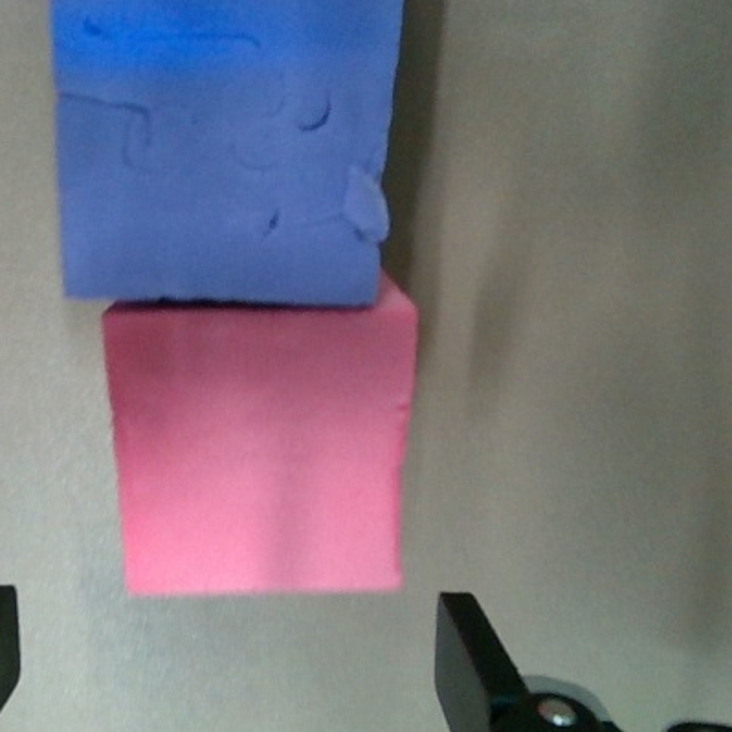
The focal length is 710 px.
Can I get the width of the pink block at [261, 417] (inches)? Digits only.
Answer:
2.2
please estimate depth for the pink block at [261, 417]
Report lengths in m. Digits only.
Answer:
0.136
